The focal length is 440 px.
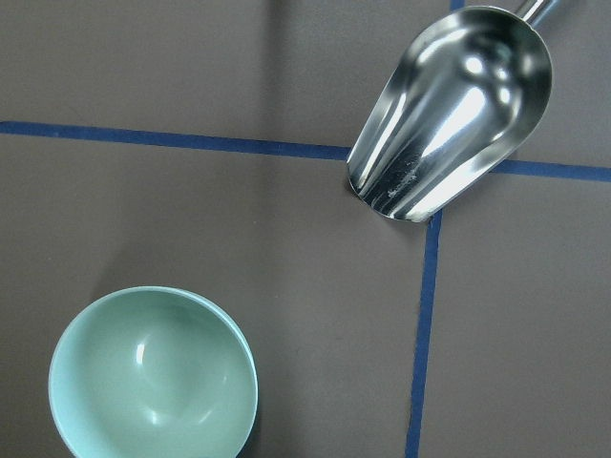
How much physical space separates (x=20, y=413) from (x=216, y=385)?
0.161 metres

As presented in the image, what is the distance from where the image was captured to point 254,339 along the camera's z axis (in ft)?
1.107

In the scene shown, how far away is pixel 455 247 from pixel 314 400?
0.157 m

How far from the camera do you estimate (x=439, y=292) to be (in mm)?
329

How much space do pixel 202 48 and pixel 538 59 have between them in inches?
9.06

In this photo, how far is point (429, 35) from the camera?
28.8cm

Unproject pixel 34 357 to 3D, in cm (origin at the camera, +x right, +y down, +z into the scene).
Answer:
(-21.3, 10.2, 34.5)

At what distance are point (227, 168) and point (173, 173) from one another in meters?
0.041

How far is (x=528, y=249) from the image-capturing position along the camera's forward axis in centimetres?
32.5

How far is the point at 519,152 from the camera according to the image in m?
0.322

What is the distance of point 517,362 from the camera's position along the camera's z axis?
1.080 feet

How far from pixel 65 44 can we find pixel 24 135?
0.076 metres

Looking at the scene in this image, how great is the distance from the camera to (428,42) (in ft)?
0.955

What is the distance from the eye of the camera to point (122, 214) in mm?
335

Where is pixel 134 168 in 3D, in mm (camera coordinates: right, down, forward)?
(-130, -45, 333)

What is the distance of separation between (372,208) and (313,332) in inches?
4.08

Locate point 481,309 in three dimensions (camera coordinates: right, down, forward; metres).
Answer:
(0.130, 0.061, 0.328)

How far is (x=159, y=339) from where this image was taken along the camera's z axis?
33.7 centimetres
